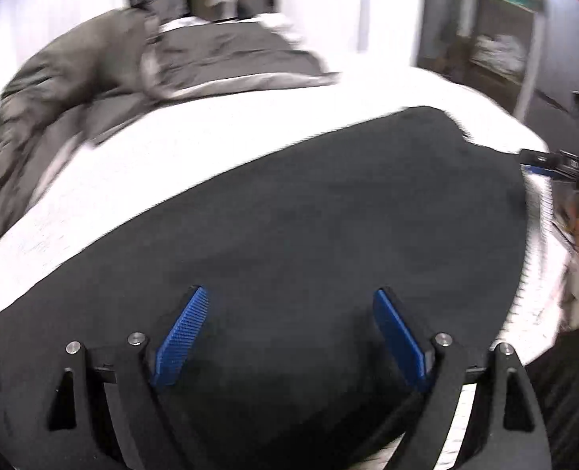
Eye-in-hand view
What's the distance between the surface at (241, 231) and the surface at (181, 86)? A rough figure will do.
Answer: 52cm.
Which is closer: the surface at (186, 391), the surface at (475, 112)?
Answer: The surface at (186, 391).
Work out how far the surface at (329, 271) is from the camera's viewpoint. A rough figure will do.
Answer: 18cm.
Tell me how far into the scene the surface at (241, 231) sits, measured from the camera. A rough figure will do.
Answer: 21cm.
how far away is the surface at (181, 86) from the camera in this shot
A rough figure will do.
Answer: 50cm.
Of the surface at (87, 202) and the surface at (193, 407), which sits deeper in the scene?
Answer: The surface at (87, 202).
